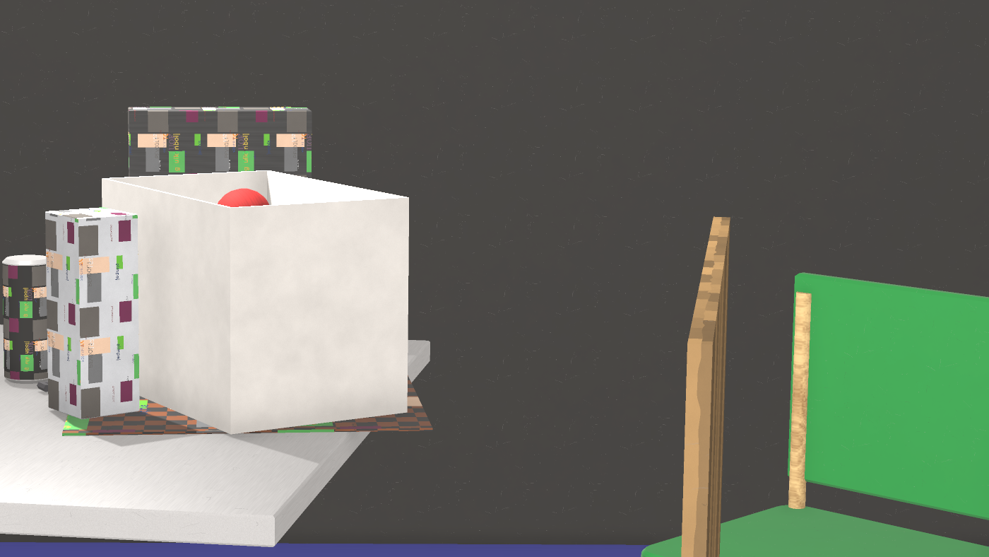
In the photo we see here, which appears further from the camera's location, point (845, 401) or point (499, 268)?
point (499, 268)

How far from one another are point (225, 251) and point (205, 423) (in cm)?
18.2

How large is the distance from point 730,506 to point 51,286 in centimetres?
305.7

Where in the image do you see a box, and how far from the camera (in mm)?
(92, 312), 2107 mm

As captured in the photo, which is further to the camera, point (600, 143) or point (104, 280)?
point (600, 143)

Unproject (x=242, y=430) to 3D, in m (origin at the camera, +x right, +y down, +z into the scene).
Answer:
(-0.244, 0.148, 2.066)

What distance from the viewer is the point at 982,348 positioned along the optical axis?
3.271m

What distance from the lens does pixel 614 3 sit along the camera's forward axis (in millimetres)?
4796

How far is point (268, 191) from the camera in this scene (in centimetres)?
237.9

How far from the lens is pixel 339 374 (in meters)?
2.119

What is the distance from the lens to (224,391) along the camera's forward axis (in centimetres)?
206.4

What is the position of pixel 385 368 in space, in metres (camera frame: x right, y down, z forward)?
(-0.110, 0.091, 2.149)

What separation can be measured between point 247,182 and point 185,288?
274mm

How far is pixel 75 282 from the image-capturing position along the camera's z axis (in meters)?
2.100

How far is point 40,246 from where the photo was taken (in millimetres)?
4829

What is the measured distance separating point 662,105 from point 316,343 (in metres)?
2.828

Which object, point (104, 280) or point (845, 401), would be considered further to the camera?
point (845, 401)

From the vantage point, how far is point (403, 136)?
482.3cm
